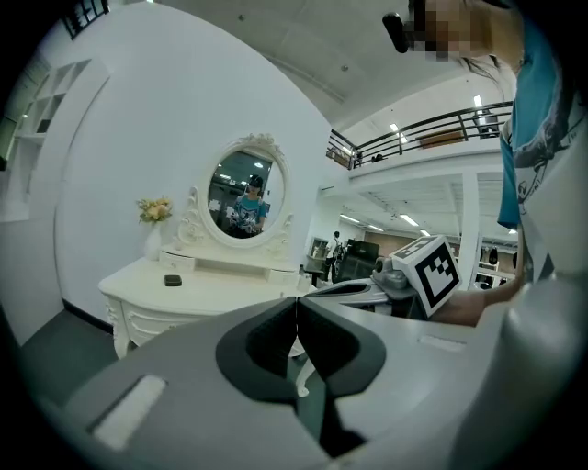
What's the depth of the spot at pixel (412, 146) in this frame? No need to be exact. approx. 201 cm
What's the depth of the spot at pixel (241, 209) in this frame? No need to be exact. approx. 80 cm
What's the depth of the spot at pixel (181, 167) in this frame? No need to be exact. approx. 60 cm
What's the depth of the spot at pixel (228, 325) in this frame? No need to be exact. approx. 6 cm
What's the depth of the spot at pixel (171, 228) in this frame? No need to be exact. approx. 62 cm
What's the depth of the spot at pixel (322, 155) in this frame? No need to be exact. approx. 100 cm
